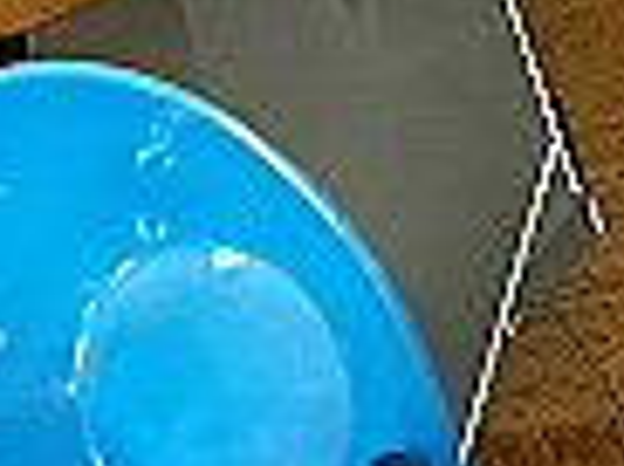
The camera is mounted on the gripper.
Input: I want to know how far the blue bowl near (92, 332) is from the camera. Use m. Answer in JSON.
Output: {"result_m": 0.194}
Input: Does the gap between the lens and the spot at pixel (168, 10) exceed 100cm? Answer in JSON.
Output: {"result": false}
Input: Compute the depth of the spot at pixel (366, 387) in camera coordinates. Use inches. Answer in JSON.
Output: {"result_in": 6.0}
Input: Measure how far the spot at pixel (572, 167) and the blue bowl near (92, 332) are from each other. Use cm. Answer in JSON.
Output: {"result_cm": 29.2}
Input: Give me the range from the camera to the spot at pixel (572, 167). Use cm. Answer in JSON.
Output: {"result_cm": 36.8}
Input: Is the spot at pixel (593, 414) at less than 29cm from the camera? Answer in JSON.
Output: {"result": false}
